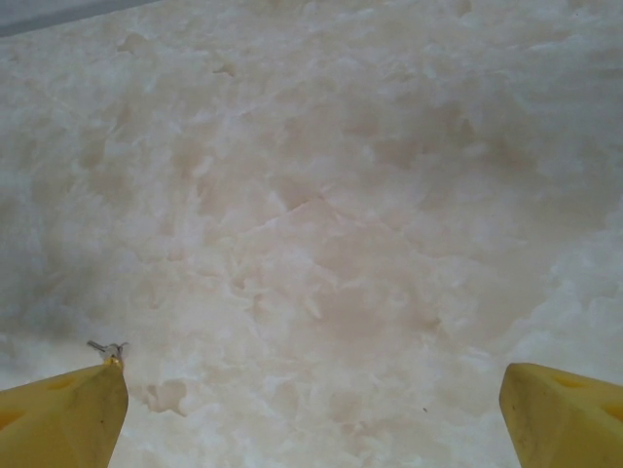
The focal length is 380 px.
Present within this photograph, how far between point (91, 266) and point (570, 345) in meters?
0.409

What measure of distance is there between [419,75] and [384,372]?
235mm

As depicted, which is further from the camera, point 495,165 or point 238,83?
point 238,83

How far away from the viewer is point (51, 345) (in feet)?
1.218

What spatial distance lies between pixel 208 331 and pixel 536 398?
0.275 meters

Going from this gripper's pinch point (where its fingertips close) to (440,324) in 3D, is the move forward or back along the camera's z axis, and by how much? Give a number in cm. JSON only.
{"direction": "forward", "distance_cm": 16.6}

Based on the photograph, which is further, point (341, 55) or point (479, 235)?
point (341, 55)

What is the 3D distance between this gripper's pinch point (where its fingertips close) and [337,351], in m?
0.191

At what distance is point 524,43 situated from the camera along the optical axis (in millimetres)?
290

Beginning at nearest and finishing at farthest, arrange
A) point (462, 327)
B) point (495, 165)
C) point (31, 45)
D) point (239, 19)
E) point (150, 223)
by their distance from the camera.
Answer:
point (462, 327), point (495, 165), point (150, 223), point (239, 19), point (31, 45)

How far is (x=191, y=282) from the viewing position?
0.335 m

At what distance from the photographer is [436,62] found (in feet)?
1.019

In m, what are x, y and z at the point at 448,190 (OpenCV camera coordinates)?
(0.100, -0.035, 0.281)

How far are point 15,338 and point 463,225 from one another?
444 millimetres

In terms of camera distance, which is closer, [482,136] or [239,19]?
[482,136]

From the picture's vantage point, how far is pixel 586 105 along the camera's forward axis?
0.863ft

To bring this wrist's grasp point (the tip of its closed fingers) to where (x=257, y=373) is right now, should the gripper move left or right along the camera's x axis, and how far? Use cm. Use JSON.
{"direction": "left", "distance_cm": 4.2}

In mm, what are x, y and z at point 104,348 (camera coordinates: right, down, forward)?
(-190, 101, 348)

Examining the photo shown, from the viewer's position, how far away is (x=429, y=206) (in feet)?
0.926

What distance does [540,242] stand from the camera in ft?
0.824

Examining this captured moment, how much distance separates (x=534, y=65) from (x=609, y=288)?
168mm

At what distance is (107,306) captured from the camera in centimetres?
36.0

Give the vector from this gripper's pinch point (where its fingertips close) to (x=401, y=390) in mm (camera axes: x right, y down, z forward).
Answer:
(60, 67, 163)

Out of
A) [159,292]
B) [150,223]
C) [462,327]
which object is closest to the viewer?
[462,327]

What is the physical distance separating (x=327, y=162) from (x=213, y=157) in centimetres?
11.5

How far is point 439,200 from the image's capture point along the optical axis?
0.281 metres

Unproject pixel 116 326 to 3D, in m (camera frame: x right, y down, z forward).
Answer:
(-0.180, 0.081, 0.351)
